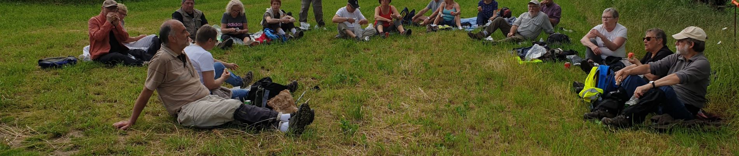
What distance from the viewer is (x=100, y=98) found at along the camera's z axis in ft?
18.1

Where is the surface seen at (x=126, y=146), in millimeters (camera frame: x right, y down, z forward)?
(-2055, 574, 4027)

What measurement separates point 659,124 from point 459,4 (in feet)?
39.8

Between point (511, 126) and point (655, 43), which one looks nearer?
point (511, 126)

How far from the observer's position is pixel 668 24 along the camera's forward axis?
814cm

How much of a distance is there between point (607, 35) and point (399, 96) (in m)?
3.53

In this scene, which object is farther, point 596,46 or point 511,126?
point 596,46

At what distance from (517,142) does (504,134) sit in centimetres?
19

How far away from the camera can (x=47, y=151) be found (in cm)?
397

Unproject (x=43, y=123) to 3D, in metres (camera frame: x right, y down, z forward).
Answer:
(-3.13, 0.43, 4.57)

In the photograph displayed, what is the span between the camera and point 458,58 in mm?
7594

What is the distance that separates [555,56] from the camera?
7344 mm

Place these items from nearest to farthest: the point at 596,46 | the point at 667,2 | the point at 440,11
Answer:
the point at 596,46
the point at 667,2
the point at 440,11

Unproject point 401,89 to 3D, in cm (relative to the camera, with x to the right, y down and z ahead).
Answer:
(41, 14, 603)

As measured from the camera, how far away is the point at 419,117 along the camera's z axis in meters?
4.97

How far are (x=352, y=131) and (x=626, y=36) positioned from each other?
463 cm

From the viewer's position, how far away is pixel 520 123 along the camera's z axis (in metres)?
4.70

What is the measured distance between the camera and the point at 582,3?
14922mm

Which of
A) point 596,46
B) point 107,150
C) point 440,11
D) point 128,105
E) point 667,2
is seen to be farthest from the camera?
point 440,11

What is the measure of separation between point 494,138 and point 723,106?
2654mm

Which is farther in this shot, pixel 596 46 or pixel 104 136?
pixel 596 46

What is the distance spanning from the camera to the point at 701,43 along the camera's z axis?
449 centimetres

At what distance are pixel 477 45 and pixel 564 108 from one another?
3.43m
